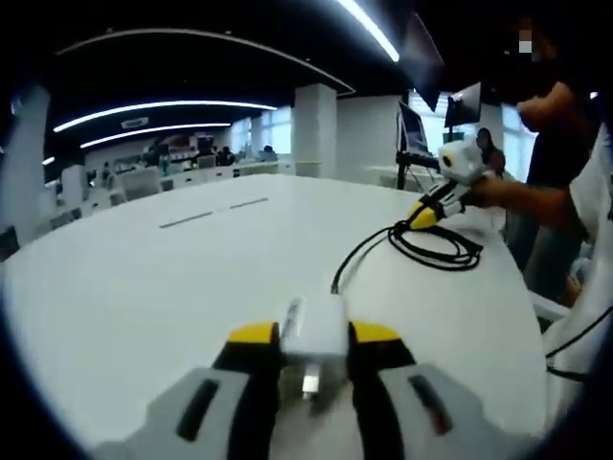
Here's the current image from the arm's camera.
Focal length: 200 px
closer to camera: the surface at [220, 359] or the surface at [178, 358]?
The surface at [220, 359].
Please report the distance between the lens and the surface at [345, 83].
375 centimetres.
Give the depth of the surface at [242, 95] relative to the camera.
419 centimetres.
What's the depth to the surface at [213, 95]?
369 centimetres.
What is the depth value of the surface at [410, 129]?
74 centimetres.
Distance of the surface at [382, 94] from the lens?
389 centimetres.
